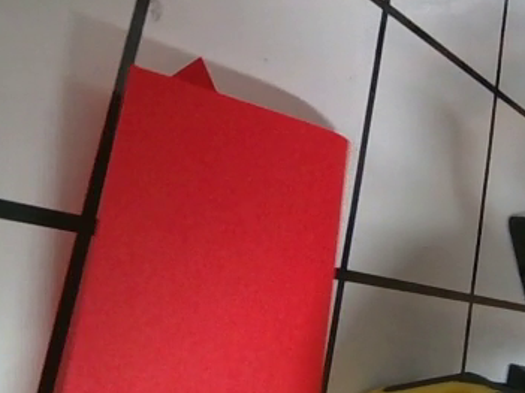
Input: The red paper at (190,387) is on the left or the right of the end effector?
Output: The answer is left.
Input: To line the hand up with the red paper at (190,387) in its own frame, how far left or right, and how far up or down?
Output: It's 0.7 inches left and 2.0 inches down.
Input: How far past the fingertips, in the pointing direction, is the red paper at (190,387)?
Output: Something like 1.3 inches.
